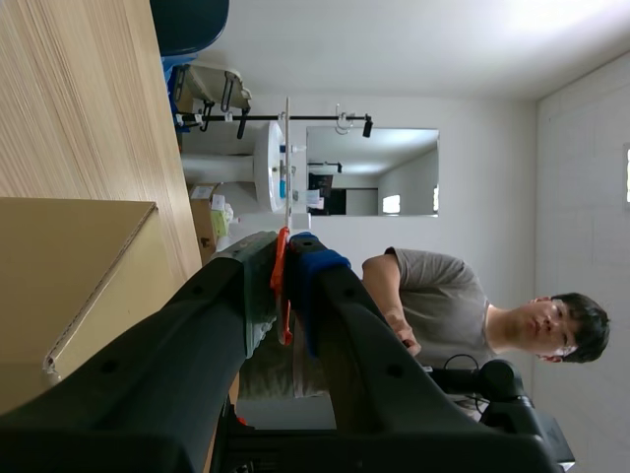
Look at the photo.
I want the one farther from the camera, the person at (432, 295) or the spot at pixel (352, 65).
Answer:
The spot at pixel (352, 65).
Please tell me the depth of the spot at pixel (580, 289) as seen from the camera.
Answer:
6.7 ft.
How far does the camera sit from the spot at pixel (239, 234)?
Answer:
7.6 ft.
